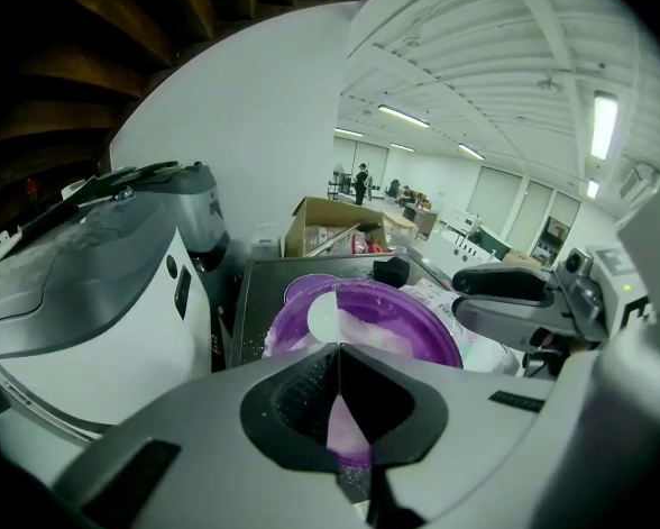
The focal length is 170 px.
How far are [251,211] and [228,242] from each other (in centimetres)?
30.4

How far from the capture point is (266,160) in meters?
1.03

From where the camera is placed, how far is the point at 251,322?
1.008ft

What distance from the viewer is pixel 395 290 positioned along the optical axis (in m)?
0.19

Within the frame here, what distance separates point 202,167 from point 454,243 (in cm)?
322.4

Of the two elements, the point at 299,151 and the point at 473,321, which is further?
the point at 299,151

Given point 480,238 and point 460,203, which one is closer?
point 480,238

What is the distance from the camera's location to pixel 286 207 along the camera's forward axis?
1.29 meters

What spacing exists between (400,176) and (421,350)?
6.67 m

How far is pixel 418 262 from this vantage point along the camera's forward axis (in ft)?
1.95

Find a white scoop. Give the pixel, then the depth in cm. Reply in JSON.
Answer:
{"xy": [323, 320], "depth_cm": 13.5}

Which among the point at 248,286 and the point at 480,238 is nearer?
the point at 248,286

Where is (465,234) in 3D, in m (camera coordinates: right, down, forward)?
(3.912, -0.862, 4.080)

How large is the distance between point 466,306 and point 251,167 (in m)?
1.31

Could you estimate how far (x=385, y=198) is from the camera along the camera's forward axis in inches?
212.89

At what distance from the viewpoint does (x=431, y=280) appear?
1.644 feet

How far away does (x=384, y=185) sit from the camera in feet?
18.45

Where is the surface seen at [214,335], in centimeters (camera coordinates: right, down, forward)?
(-38.2, 23.6, 48.6)
